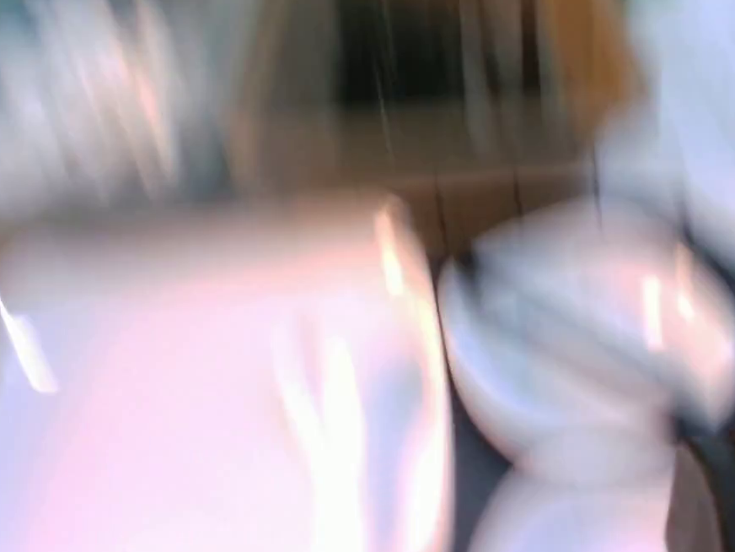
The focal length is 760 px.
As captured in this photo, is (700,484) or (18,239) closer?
(700,484)

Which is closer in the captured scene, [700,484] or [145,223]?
[700,484]

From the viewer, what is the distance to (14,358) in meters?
0.40

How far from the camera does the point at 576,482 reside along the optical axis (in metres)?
0.32

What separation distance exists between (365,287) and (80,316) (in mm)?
145

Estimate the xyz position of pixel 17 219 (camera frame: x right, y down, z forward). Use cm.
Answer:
(-18.9, -3.1, 44.1)

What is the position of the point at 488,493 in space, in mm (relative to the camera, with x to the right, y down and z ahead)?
(52, 94, 326)

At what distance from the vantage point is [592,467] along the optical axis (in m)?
0.32

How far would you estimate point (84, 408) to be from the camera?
37.9 cm

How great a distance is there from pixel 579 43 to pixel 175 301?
9.67 inches

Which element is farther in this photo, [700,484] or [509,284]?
[509,284]

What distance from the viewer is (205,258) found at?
16.17 inches

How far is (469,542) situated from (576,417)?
72mm

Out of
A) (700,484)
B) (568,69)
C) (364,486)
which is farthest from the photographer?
(568,69)

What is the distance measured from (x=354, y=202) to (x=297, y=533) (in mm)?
166

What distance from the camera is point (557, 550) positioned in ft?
1.02

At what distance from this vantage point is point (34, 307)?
412mm

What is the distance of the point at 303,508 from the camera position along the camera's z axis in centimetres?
33.6

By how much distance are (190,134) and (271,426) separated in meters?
0.18

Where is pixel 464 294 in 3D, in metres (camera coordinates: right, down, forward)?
(0.048, 0.009, 0.375)

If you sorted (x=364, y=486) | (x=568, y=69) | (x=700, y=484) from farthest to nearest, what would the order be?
1. (x=568, y=69)
2. (x=364, y=486)
3. (x=700, y=484)

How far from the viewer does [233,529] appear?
0.34 metres

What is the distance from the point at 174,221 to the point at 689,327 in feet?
0.89
